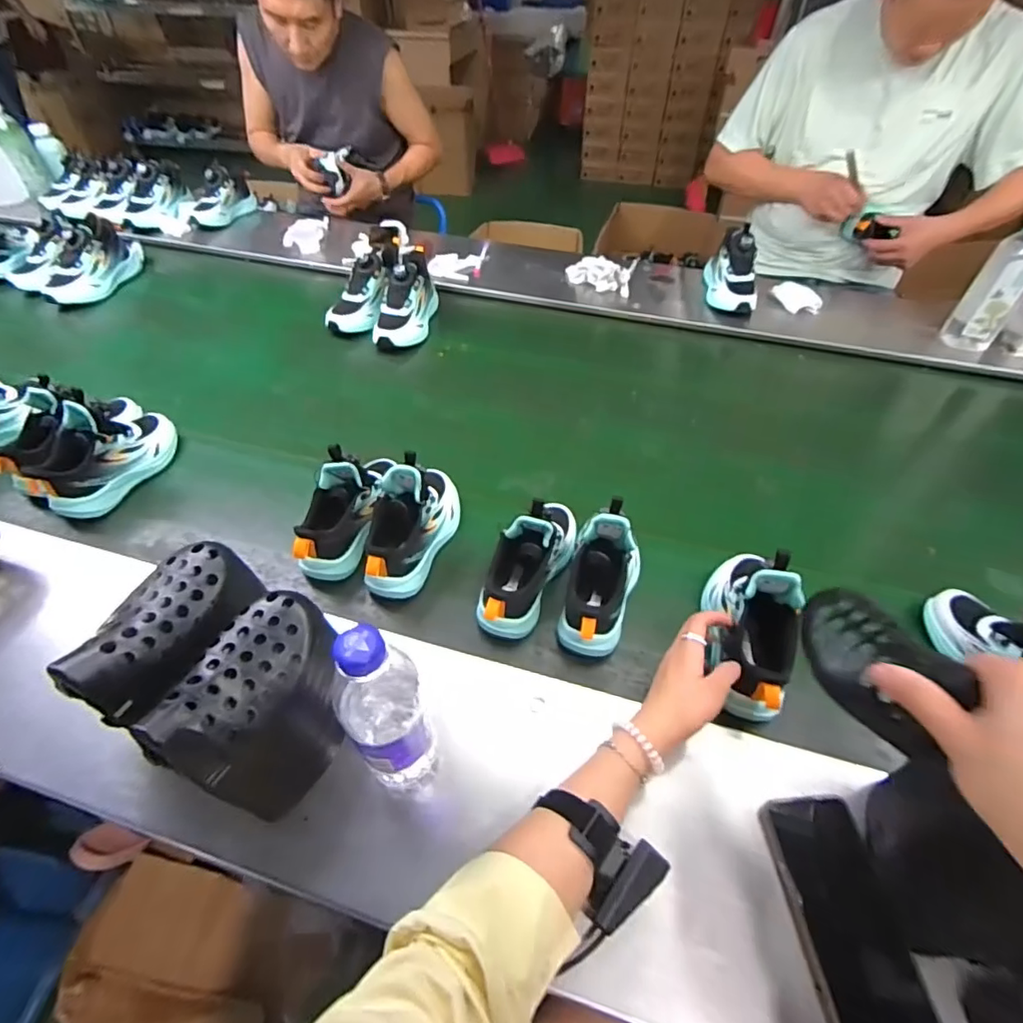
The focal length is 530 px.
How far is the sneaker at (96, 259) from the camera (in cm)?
111.8
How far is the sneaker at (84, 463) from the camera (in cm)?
71.0
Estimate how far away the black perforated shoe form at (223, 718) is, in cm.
44.9
